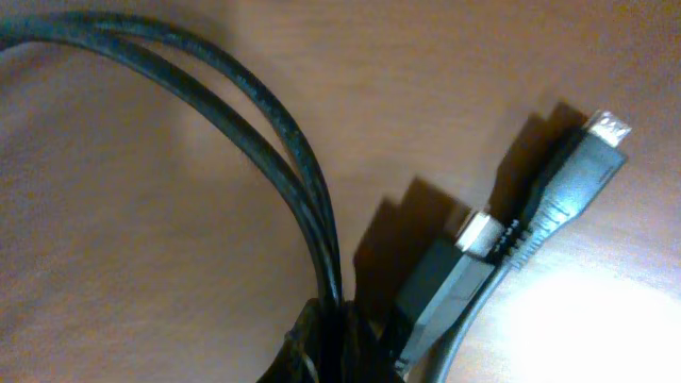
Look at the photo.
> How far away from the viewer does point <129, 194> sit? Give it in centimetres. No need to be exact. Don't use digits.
Eleven centimetres
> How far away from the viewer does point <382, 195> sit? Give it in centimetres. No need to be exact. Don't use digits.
Ten centimetres
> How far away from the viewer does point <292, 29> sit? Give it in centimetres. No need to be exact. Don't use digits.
Ten centimetres
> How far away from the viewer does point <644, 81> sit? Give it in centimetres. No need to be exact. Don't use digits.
Nine centimetres
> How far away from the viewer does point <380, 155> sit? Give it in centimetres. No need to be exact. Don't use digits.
Ten centimetres
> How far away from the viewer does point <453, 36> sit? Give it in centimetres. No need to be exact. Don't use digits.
Ten centimetres
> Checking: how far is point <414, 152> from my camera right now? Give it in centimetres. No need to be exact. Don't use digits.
Ten centimetres
